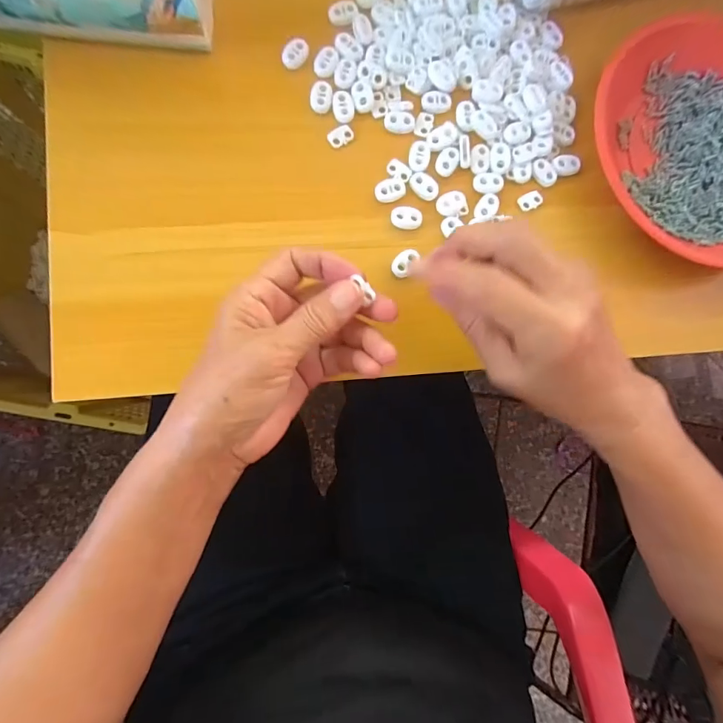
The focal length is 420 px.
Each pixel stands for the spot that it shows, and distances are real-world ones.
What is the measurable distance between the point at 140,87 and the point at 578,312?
31.6 centimetres

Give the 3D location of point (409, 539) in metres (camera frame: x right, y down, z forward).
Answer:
(0.045, 0.169, 0.400)

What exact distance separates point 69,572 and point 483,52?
0.429 metres

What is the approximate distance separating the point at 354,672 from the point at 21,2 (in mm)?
486

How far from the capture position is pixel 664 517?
0.256 metres

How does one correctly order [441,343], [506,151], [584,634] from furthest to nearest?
[584,634] → [506,151] → [441,343]

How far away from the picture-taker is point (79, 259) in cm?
27.9

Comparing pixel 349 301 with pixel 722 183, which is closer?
pixel 349 301

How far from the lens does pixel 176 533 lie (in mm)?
227

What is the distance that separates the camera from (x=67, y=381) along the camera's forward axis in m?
0.274

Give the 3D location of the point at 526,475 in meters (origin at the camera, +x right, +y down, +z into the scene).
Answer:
(0.328, 0.228, 0.838)

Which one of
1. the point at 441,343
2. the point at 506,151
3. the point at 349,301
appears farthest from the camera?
the point at 506,151

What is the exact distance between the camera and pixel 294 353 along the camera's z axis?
0.722 feet

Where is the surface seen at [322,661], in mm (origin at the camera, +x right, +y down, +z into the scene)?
(-29, 221, 310)

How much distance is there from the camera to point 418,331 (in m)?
0.281

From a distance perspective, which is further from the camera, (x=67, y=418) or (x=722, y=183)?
(x=67, y=418)

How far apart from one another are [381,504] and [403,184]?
289 millimetres

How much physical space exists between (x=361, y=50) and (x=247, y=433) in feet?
0.930

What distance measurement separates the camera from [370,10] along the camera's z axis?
310 mm

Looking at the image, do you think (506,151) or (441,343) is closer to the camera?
(441,343)

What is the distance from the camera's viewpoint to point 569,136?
0.321 meters

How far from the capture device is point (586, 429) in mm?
246

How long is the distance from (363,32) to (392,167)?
101 mm
